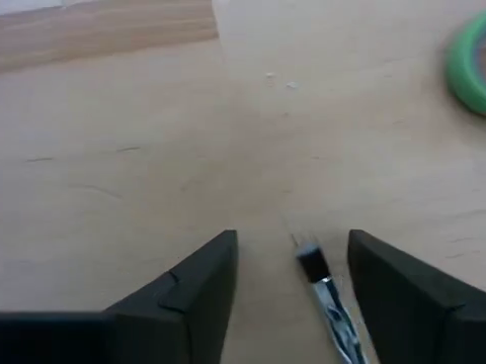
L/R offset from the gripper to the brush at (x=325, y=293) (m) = right by 0.010
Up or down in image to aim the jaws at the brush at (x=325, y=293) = down
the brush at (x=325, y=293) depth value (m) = 0.110
